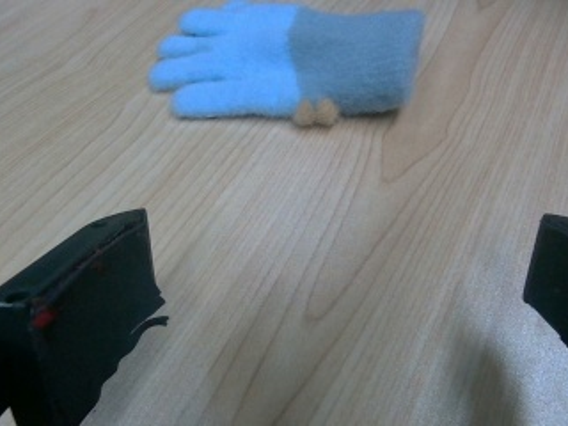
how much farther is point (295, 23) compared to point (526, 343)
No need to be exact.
approx. 8 cm
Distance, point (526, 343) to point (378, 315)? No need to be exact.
approx. 4 cm
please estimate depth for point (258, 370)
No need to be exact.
approx. 11 cm
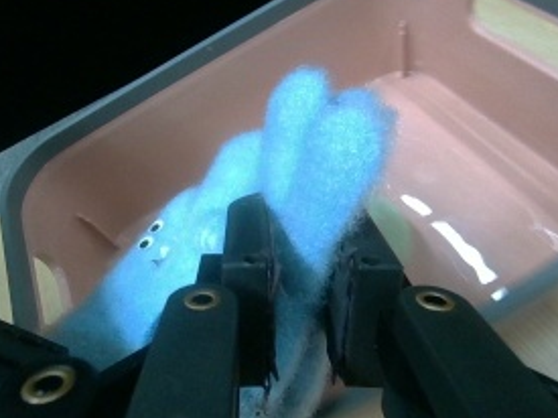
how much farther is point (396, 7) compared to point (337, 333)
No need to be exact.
approx. 19 cm
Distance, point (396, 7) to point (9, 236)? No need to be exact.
approx. 25 cm
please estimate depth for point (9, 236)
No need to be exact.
approx. 20 cm
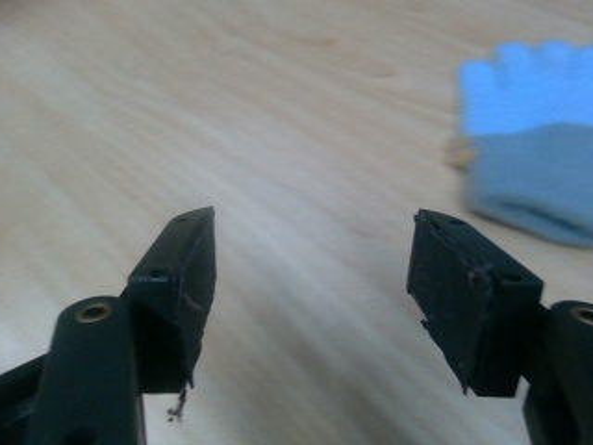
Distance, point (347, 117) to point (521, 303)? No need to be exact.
approx. 15 cm
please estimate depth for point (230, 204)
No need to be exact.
approx. 18 cm
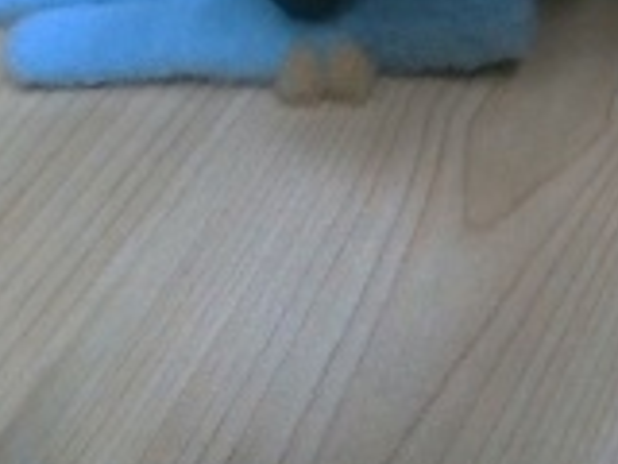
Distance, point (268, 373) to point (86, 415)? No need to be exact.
approx. 3 cm
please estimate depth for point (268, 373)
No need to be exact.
approx. 13 cm
